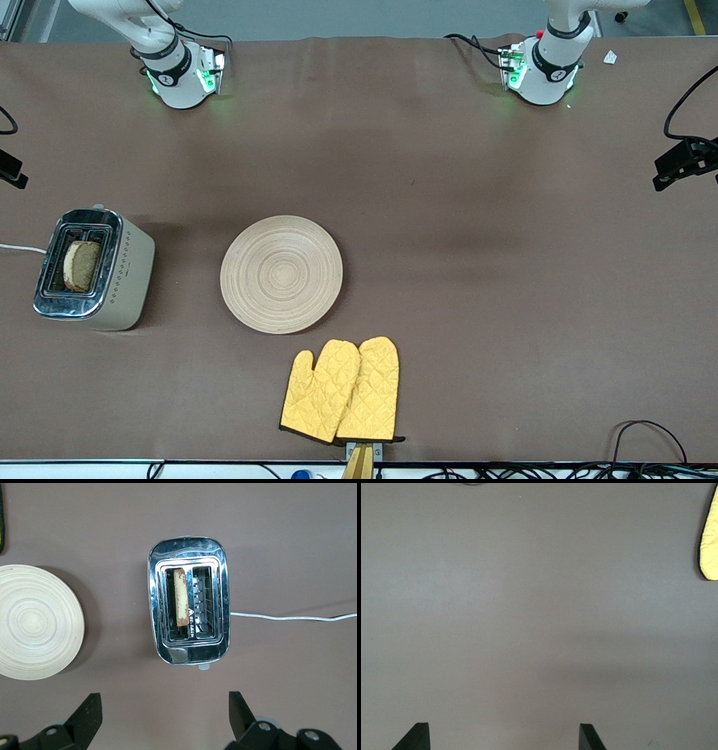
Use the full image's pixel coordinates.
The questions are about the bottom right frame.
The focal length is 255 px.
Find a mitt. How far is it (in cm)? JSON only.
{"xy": [716, 538], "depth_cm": 56.5}
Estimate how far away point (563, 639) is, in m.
0.616
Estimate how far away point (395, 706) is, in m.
0.650
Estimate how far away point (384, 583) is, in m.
0.606
